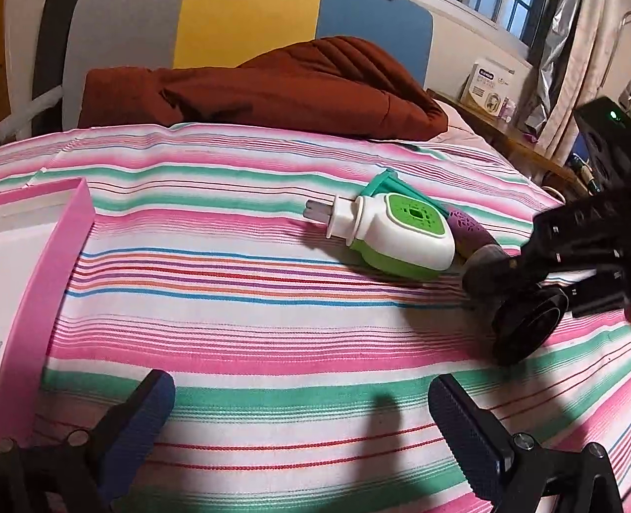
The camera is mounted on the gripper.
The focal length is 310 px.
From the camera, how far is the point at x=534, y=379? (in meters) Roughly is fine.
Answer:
0.15
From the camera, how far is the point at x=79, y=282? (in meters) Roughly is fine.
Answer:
0.13
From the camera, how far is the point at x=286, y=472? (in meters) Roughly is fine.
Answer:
0.09
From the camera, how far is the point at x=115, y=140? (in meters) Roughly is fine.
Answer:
0.25
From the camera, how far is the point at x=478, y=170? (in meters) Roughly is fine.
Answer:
0.42
